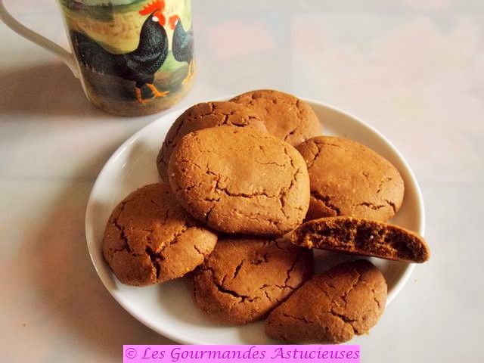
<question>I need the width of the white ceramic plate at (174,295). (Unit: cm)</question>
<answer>18.6</answer>
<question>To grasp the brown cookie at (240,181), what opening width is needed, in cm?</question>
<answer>7.5</answer>
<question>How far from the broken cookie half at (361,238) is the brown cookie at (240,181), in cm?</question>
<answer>6.9</answer>
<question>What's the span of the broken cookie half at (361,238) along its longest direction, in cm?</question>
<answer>6.8</answer>
